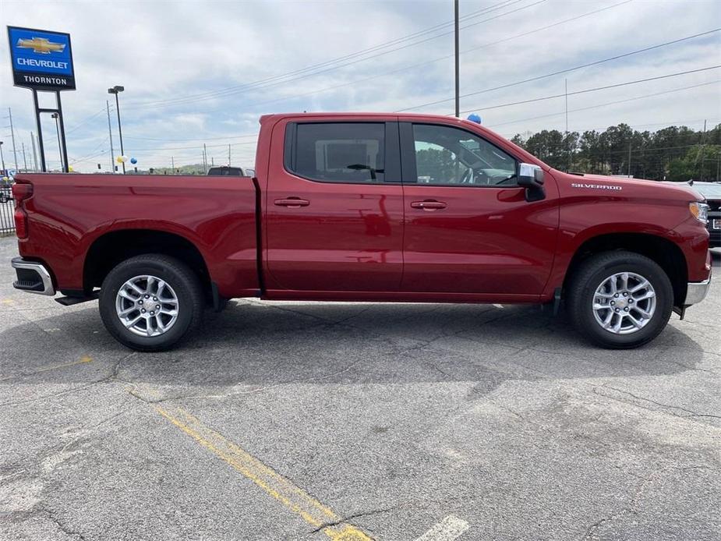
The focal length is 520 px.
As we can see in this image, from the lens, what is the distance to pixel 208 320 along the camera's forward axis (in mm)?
5551

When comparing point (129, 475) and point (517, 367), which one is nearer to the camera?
point (129, 475)

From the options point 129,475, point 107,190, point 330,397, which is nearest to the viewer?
point 129,475

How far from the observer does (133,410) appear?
3355 mm

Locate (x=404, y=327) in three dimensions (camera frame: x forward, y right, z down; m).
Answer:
(5.15, 0.44, 0.57)

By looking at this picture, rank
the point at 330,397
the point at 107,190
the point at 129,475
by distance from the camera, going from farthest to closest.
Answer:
1. the point at 107,190
2. the point at 330,397
3. the point at 129,475

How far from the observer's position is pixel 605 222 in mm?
4293

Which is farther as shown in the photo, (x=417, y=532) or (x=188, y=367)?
(x=188, y=367)

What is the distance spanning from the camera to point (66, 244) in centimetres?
437

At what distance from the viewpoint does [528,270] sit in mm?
4387

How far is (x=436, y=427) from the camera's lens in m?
3.10

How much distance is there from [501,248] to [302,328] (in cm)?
209

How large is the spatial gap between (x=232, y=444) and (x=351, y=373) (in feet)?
4.13

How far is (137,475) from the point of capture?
2598 mm

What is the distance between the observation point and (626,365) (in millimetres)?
4137

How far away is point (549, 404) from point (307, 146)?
2.76 m

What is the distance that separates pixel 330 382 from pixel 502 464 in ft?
4.80

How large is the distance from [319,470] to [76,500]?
3.72 ft

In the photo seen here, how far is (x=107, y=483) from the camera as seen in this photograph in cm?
253

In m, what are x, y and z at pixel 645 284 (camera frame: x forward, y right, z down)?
(4.39, 2.40, 0.12)

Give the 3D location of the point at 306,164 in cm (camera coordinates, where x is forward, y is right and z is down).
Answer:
(440, -46, -90)

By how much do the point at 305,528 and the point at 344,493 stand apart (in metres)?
0.30

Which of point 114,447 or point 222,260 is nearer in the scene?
point 114,447
